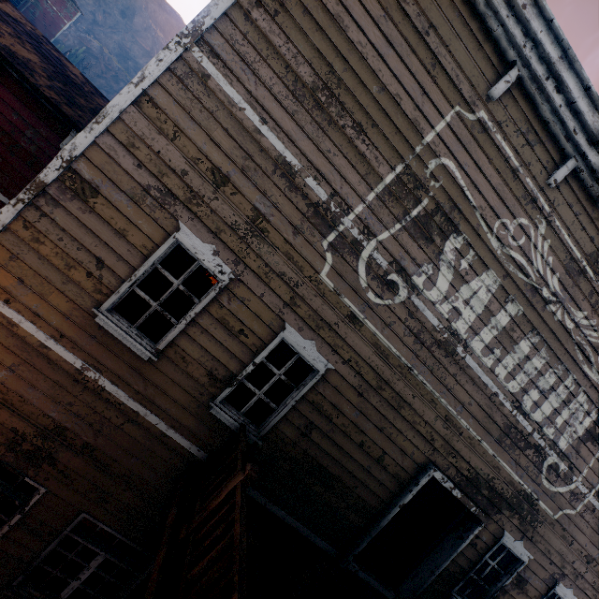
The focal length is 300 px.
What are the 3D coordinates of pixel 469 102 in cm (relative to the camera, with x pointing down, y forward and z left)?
(-292, 445, -252)

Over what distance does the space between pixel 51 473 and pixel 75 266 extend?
2928mm

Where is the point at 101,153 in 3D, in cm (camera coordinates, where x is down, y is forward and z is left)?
(-183, 374, 247)

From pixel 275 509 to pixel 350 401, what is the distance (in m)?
2.16

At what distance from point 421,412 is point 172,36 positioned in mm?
99847

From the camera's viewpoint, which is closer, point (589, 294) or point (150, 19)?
point (589, 294)

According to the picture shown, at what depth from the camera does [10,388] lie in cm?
394

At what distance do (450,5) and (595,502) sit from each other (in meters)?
9.33

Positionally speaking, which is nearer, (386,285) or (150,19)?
(386,285)

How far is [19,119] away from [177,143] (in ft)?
15.5

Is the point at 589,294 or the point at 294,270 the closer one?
the point at 294,270

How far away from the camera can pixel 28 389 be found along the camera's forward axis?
13.1ft

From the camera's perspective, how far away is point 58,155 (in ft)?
11.9

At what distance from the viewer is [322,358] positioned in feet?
15.1

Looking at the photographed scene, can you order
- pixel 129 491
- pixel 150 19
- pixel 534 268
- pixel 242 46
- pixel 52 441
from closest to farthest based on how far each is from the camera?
pixel 242 46 < pixel 52 441 < pixel 129 491 < pixel 534 268 < pixel 150 19

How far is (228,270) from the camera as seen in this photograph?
13.7 feet

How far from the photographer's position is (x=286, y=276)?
435 centimetres

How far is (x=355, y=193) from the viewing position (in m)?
4.37

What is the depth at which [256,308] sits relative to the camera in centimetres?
435

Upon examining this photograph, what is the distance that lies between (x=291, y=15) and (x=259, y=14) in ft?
1.35

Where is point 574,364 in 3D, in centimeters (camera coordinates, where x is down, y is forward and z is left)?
(120, 552, -506)

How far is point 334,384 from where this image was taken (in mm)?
4730

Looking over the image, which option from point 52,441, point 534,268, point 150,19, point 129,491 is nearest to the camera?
point 52,441
